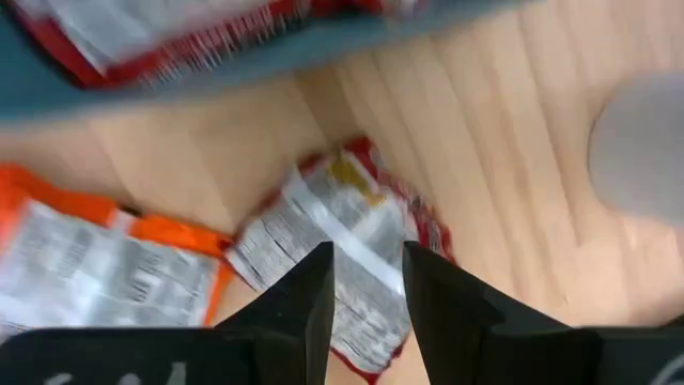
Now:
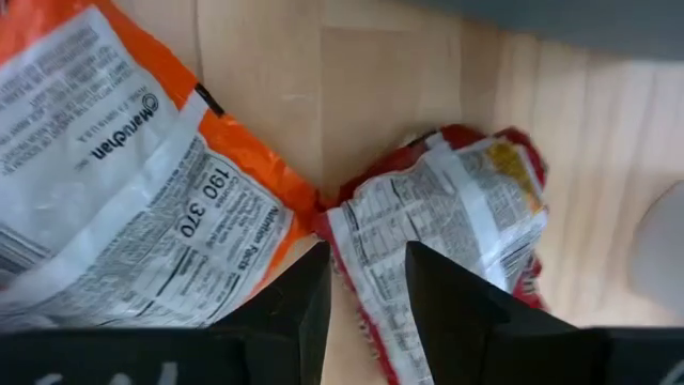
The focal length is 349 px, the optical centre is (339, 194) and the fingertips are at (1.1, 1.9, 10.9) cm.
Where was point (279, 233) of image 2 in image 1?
[210, 278]
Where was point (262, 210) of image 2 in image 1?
[191, 267]
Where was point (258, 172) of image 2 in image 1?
[180, 243]
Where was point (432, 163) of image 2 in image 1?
[287, 195]
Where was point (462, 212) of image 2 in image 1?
[314, 225]
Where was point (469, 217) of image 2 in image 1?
[321, 227]
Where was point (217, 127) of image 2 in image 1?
[141, 226]
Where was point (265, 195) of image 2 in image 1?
[190, 256]
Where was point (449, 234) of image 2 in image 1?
[312, 242]
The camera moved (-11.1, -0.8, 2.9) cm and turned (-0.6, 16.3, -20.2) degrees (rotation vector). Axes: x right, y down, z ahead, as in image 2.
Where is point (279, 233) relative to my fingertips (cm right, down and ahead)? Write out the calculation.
Same point in image 1: (210, 278)
Lens distortion: small
Corrected for the turn = (210, 278) rotated by (0.6, -16.3, 20.2) degrees = (56, 211)
Shift in x = 56 - 279 = -223 px
Pixels from centre = 56 - 339 = -283 px
Depth = (focal length * move right - pixels from centre * move ahead) / shift = (349 * (-11.1) - (-283) * 2.9) / (-223) = (-3873.9 - (-820.7)) / (-223) = -3053.2 / (-223) = 13.7 cm
Right of the camera = (x - centre x) * depth / focal length = (279 - 339) * 13.7 / 349 = -2.4 cm
Down from the camera = (y - centre y) * depth / focal length = (233 - 194) * 13.7 / 349 = 1.5 cm
From the fingertips = (right, down, depth) - fingertips = (-2.4, 1.5, 13.7) - (1.1, 1.9, 10.9) = (-3.5, -0.4, 2.8) cm
If I closed now, would that point be between the fingertips? no
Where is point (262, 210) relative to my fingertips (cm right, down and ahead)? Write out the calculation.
Same point in image 1: (191, 267)
Lens distortion: small
Corrected for the turn = (191, 267) rotated by (0.6, -16.3, 20.2) degrees = (35, 191)
Shift in x = 35 - 262 = -227 px
Pixels from centre = 35 - 339 = -304 px
Depth = (focal length * move right - pixels from centre * move ahead) / shift = (349 * (-11.1) - (-304) * 2.9) / (-227) = (-3873.9 - (-881.6)) / (-227) = -2992.3 / (-227) = 13.2 cm
Right of the camera = (x - centre x) * depth / focal length = (262 - 339) * 13.2 / 349 = -2.9 cm
Down from the camera = (y - centre y) * depth / focal length = (210 - 194) * 13.2 / 349 = 0.6 cm
From the fingertips = (right, down, depth) - fingertips = (-2.9, 0.6, 13.2) - (1.1, 1.9, 10.9) = (-4.0, -1.3, 2.3) cm
If I closed now, would that point be between the fingertips? no
